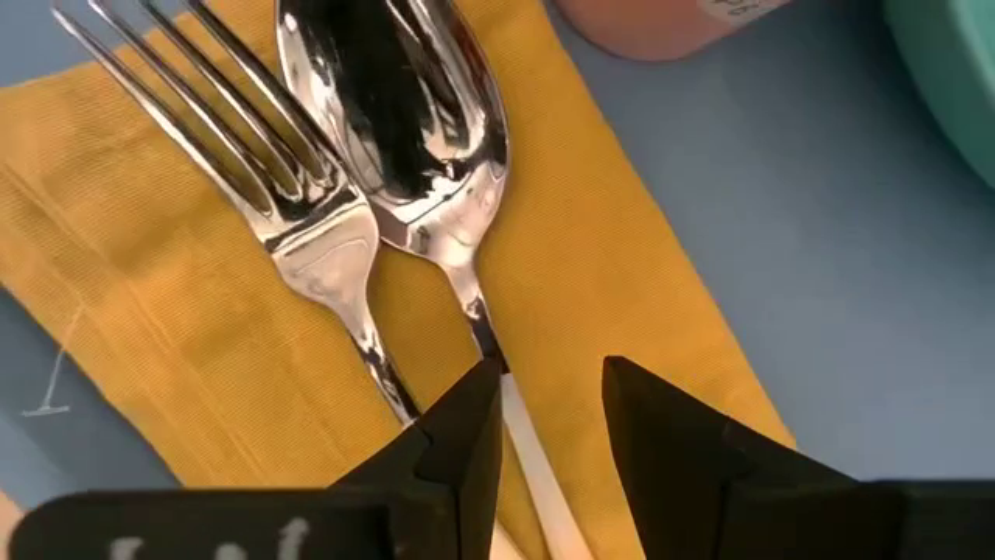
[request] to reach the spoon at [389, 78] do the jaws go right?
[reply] no
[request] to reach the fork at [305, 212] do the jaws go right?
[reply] no
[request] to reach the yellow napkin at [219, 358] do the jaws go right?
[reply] no
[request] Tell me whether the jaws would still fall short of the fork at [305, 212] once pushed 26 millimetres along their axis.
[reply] no
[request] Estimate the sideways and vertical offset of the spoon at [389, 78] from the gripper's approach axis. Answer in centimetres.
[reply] left: 3.4 centimetres, up: 6.0 centimetres
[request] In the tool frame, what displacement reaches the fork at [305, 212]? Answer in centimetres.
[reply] left: 5.2 centimetres, up: 3.3 centimetres, forward: 1.1 centimetres
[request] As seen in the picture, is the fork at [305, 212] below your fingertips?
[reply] no
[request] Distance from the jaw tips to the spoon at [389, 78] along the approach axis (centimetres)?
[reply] roughly 1.7 centimetres
